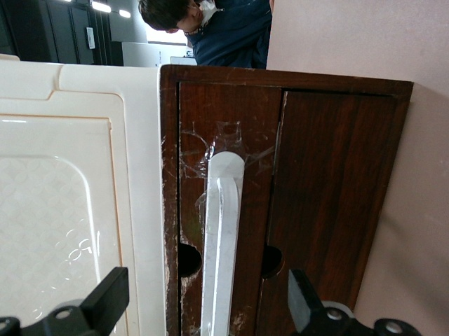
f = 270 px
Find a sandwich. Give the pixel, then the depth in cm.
I don't see a sandwich.
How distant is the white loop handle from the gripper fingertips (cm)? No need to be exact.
The white loop handle sits 5 cm from the gripper's fingertips.
